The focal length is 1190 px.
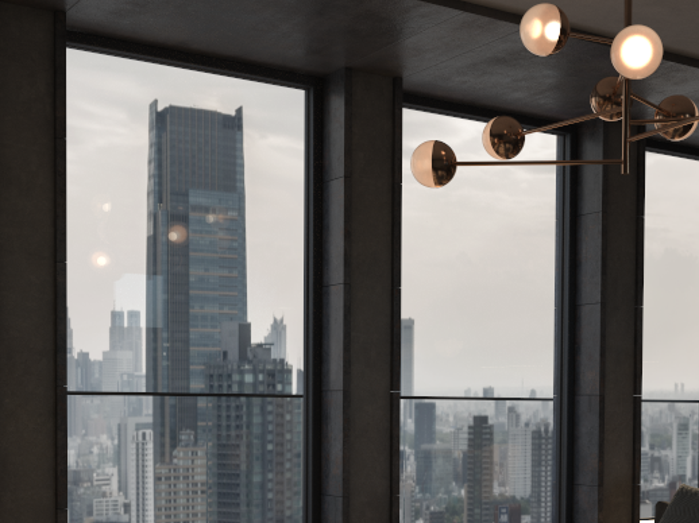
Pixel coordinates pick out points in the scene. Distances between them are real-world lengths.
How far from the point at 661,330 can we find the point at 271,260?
3.07 meters

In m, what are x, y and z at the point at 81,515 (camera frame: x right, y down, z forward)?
(-1.39, 1.32, 6.22)

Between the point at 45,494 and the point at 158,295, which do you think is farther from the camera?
the point at 158,295

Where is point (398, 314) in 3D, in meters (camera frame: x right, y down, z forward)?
(0.28, 0.31, 6.94)

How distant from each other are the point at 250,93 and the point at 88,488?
7.73 ft

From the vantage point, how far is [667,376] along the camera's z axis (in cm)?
835

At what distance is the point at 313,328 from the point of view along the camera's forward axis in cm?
695

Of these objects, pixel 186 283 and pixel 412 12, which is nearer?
pixel 412 12

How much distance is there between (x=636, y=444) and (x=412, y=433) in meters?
1.62

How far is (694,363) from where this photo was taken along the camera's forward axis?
850 centimetres

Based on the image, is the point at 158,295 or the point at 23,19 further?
the point at 158,295

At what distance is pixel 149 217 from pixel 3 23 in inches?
45.8

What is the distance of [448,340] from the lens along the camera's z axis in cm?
745

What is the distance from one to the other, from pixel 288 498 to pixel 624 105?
316cm

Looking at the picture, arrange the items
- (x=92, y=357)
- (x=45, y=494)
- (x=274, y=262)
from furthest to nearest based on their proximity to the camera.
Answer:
(x=274, y=262) > (x=92, y=357) > (x=45, y=494)

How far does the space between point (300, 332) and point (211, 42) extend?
5.35 feet

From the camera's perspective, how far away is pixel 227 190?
6.82 meters

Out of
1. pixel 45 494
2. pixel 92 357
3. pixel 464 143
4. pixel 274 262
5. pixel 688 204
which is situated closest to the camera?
pixel 45 494

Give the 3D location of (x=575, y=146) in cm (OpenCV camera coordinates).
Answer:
(151, -77, 805)

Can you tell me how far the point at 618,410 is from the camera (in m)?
7.75

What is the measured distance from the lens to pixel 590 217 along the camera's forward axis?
310 inches

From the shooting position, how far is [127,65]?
6617mm

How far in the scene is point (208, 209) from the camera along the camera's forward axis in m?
6.76
